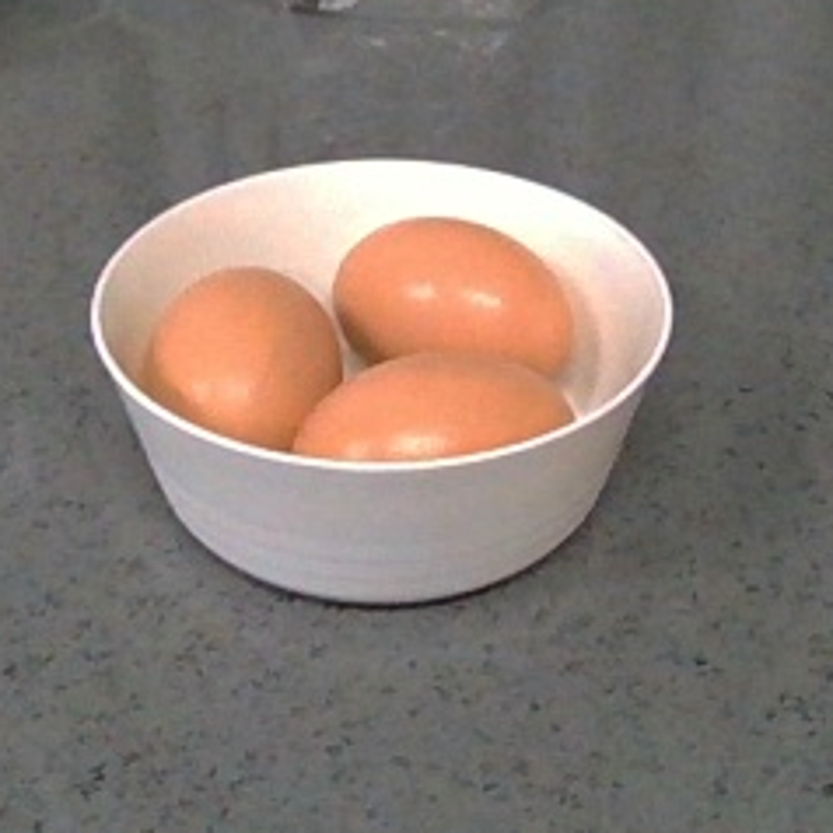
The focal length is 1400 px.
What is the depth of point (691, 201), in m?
0.43
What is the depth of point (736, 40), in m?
0.55
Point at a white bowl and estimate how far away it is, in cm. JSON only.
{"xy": [320, 530], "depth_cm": 25.2}
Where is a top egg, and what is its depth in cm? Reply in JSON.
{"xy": [428, 285], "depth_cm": 30.5}
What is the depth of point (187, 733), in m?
0.25
